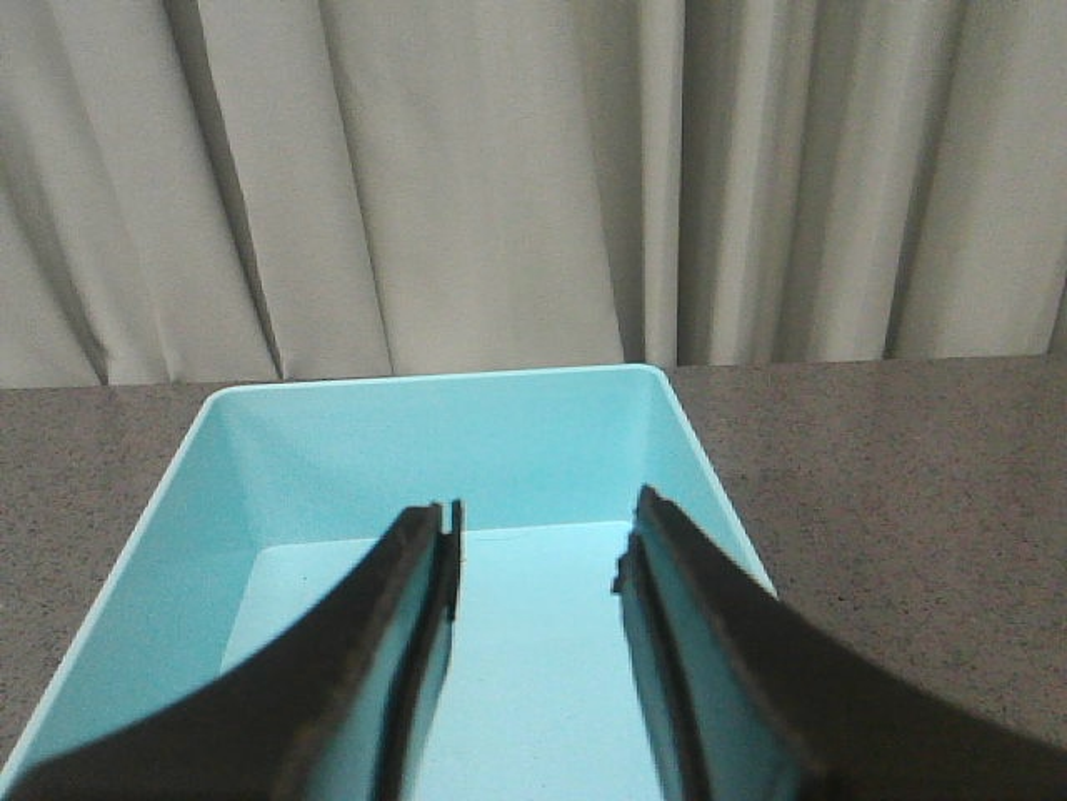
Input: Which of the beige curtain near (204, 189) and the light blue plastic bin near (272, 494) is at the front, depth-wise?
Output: the light blue plastic bin
